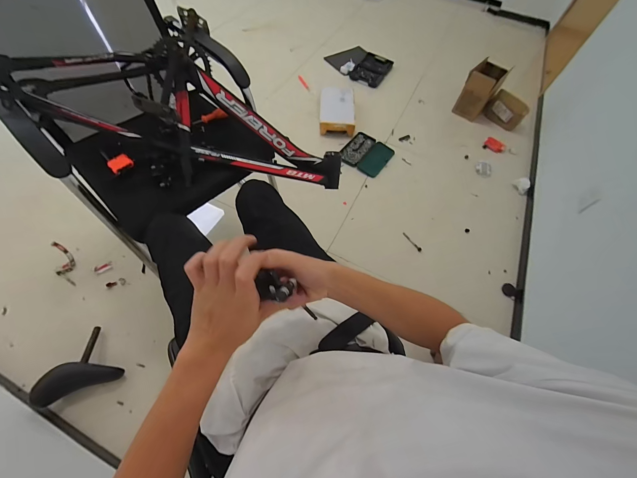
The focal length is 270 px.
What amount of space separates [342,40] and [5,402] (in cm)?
252.7

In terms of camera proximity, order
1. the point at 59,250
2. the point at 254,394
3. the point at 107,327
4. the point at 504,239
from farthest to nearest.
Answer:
the point at 504,239
the point at 59,250
the point at 107,327
the point at 254,394

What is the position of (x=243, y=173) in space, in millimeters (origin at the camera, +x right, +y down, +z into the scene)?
(-226, -195, 822)

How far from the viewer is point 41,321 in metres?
0.974

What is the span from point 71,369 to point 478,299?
1.427 m

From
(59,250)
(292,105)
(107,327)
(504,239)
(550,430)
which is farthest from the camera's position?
(292,105)

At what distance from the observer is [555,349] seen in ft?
2.195

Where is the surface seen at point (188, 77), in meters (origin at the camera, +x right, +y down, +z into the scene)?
(-0.346, -0.430, 0.728)

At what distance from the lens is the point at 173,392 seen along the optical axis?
297mm

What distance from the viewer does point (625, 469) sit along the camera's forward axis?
169 mm

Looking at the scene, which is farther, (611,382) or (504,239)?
(504,239)

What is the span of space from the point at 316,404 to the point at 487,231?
51.56 inches

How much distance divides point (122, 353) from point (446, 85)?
220.6cm

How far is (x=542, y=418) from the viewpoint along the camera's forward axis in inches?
8.45

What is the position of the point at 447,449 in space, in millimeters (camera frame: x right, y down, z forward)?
(100, 164, 213)

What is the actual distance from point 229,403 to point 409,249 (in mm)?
1017

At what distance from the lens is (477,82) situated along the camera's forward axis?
1.436 meters

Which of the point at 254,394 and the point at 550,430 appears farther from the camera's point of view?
the point at 254,394

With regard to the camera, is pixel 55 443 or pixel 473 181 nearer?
pixel 55 443

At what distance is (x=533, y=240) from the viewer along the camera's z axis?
114.9 cm

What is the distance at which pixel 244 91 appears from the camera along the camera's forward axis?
0.784m

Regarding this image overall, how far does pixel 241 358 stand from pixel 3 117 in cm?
70.7

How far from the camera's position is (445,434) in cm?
22.6
